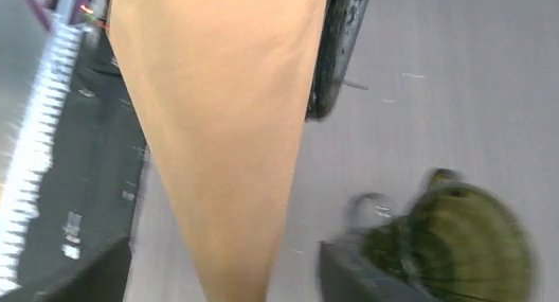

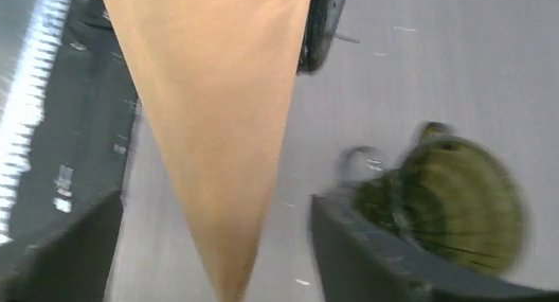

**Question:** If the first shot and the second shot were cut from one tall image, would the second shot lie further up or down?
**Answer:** Down

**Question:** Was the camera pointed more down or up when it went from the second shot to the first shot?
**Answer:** Up

